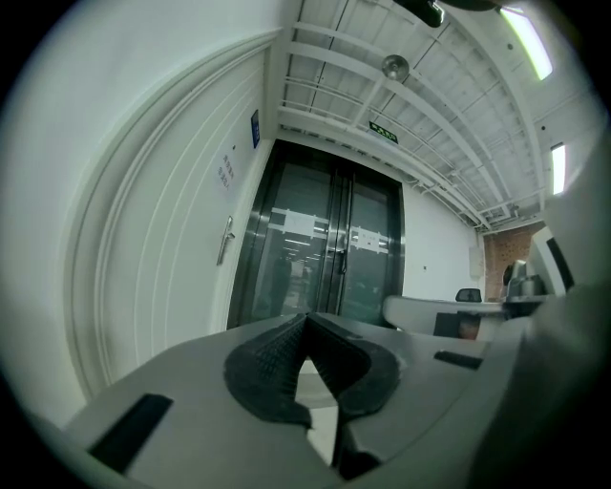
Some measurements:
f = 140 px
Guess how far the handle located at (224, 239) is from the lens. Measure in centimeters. approximately 88.3 cm
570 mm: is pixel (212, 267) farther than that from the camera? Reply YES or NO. YES
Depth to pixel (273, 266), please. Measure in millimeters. approximately 1405 mm
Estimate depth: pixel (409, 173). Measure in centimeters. approximately 164.4 cm
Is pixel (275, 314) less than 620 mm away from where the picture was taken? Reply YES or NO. NO
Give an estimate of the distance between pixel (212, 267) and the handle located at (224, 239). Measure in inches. approximately 8.1 in
